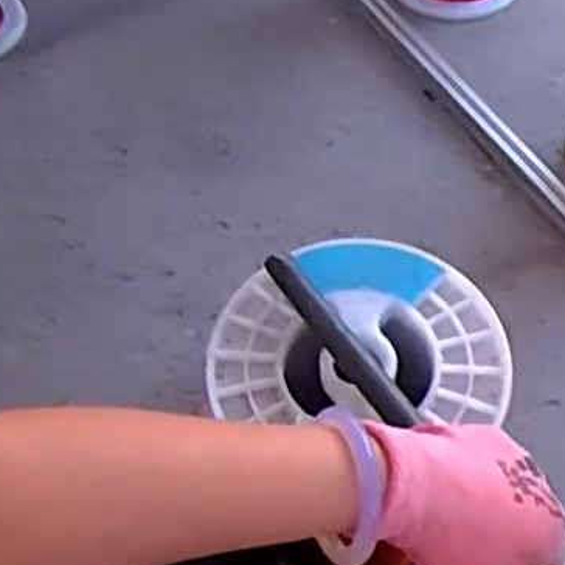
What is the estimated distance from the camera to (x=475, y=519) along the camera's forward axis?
0.43m

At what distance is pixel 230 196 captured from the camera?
119.9cm

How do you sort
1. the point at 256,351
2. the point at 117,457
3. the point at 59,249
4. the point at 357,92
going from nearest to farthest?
the point at 117,457, the point at 256,351, the point at 59,249, the point at 357,92

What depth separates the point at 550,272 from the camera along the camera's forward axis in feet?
3.62

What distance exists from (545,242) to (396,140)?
239 mm

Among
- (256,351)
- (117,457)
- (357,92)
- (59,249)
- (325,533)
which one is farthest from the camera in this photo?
(357,92)

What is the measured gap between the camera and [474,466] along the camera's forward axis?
1.480 feet

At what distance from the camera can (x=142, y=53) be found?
1388 mm

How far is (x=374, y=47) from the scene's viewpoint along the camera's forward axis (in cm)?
133.6

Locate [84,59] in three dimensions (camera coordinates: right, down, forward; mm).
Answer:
(-286, -323, 1370)

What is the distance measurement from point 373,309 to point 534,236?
2.039 feet

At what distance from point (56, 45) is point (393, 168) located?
558 millimetres

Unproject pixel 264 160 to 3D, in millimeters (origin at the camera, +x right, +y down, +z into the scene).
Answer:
(-23, -159, 1230)

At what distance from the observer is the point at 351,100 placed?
4.147 feet

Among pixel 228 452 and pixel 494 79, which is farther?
pixel 494 79

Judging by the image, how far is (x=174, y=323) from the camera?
3.596 feet

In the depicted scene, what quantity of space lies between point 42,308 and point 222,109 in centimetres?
35.7

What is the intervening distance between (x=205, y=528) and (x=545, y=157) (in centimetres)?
91.9

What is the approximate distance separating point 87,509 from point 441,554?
16.3 cm

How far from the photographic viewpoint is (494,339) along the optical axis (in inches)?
21.83

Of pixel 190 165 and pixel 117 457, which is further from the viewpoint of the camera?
pixel 190 165

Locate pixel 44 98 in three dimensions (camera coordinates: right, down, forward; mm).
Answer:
(-327, -253, 1307)
